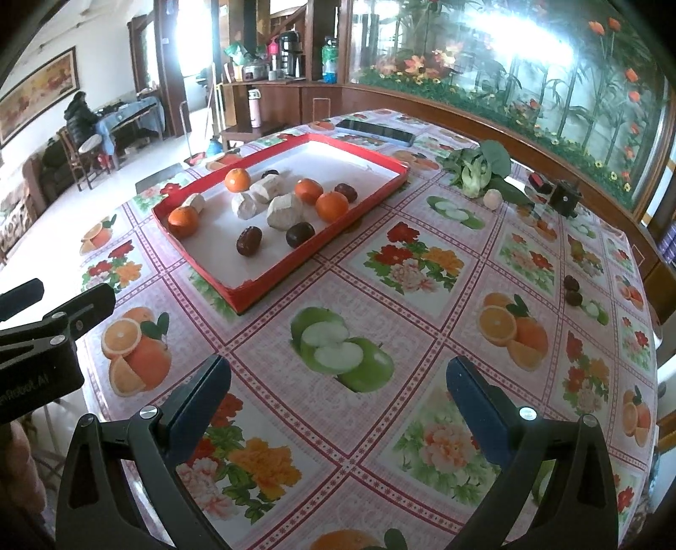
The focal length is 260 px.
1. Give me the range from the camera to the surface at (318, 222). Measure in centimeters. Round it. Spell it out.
Twenty-eight centimetres.
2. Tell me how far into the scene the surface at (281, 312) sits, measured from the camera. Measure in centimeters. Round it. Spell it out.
Twenty-one centimetres.
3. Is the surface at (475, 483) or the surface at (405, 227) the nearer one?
The surface at (475, 483).
